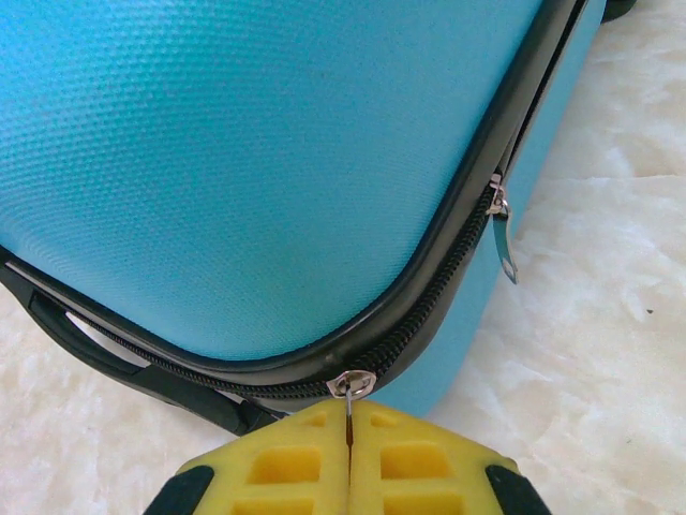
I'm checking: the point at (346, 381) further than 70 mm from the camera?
Yes.

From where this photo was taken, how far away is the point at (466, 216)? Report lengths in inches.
4 in or so.

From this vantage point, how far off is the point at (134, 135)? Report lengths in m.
0.06 m from the camera.

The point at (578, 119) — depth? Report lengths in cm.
Roughly 27 cm.

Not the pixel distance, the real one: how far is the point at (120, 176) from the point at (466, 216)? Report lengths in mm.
My estimate is 80 mm.

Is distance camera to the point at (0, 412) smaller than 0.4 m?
Yes.

